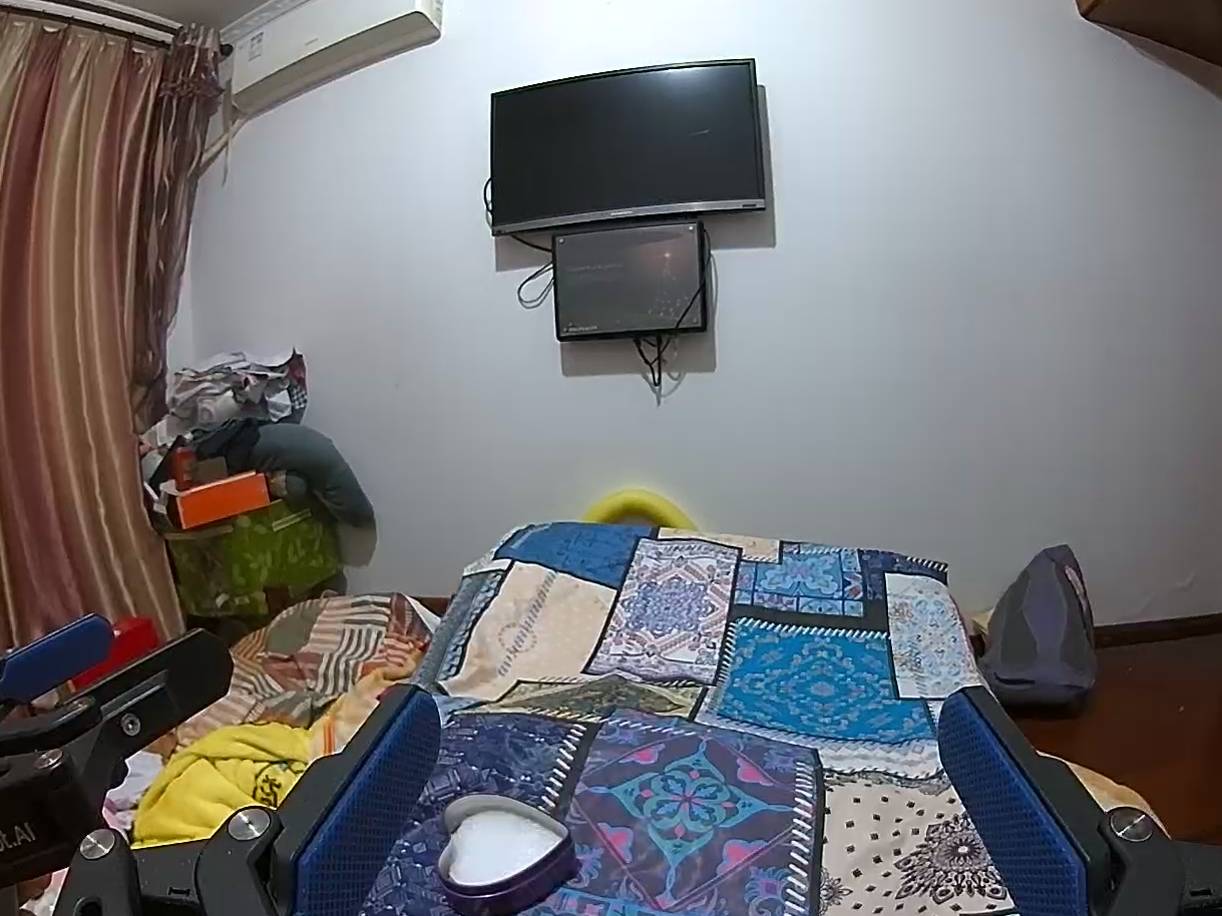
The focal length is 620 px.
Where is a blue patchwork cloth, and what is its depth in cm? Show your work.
Position in the image: (816, 577)
Endpoints: (739, 572), (862, 584)
Span in the image = sqrt((862 - 739)^2 + (584 - 572)^2) = 124 px
Real span: about 19.0 cm
Distance from the camera = focal length * real span / span in the image = 620 * 19.0 / 124 = 95.0 cm
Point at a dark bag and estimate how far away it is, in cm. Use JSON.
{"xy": [1040, 658], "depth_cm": 135.7}
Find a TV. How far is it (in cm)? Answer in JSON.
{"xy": [633, 143], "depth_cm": 137.4}
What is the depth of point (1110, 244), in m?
1.330
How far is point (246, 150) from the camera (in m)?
1.526
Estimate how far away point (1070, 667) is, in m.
1.321
